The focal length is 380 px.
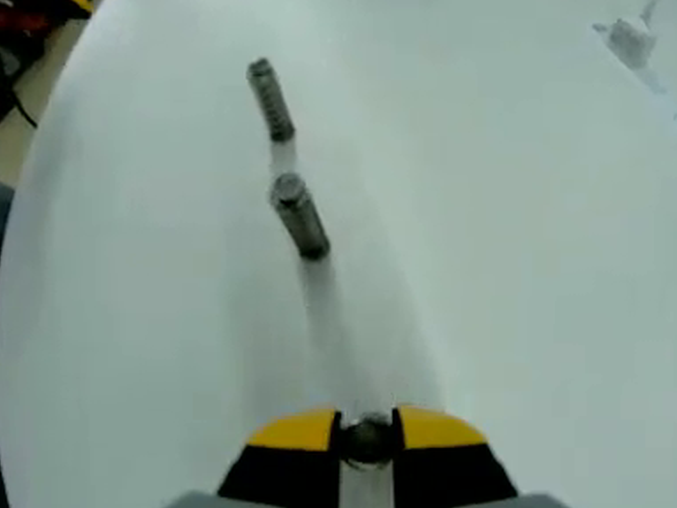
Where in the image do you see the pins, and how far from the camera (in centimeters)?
(267, 98), 18.6 centimeters

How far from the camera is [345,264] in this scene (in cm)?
18.4

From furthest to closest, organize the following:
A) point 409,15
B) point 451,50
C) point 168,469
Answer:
point 409,15
point 451,50
point 168,469

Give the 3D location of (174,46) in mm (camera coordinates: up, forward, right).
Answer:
(195, 293, -163)

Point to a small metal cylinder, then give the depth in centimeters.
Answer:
(366, 441), 10.2 centimeters

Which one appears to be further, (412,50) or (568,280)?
(412,50)

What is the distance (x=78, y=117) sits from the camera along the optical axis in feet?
0.901

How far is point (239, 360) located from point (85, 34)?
1.678ft

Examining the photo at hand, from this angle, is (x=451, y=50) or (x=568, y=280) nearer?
(x=568, y=280)

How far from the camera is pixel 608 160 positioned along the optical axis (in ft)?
0.616

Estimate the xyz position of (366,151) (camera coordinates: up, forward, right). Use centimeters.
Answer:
(6.0, 21.0, 1.6)

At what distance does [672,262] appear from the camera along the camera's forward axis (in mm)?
155

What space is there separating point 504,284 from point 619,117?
17.0 centimetres

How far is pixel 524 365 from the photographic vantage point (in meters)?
0.152

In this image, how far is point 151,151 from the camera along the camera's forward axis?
0.236m

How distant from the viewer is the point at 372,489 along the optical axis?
139 mm

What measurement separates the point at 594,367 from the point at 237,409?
17.4cm

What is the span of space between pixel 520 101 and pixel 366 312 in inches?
6.84

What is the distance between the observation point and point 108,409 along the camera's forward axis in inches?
6.53
